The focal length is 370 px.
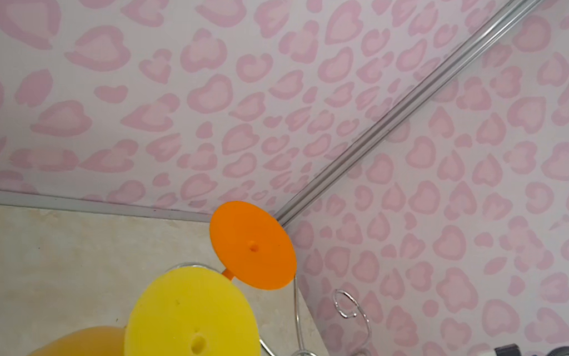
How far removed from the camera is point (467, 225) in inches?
29.19

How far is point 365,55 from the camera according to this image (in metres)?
0.685

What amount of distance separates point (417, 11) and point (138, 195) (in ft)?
1.904

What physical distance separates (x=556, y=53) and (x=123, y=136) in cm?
80.0

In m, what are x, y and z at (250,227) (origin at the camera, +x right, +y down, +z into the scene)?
(-0.025, 0.037, 0.300)

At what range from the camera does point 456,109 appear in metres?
0.789

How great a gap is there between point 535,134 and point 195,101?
0.640 metres

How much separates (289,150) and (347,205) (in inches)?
8.58

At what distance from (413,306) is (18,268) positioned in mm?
687

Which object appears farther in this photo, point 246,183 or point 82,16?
point 246,183

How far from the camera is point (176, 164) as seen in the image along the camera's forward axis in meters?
0.696

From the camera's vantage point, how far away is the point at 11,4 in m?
0.424

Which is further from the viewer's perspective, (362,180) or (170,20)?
(362,180)

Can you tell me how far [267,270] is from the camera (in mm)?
283

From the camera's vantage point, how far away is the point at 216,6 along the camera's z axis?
0.508m

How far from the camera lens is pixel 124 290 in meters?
0.587

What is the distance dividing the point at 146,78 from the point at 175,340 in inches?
16.77

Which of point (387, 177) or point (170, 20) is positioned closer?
point (170, 20)

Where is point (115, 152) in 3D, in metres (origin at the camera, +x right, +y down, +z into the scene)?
(-0.248, -0.033, 0.620)

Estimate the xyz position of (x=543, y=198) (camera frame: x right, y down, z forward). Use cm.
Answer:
(51.2, 3.8, 66.1)

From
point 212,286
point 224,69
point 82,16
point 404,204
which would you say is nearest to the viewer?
point 212,286

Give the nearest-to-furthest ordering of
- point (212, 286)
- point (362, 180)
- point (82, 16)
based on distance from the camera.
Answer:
point (212, 286) → point (82, 16) → point (362, 180)

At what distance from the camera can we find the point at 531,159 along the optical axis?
26.92 inches
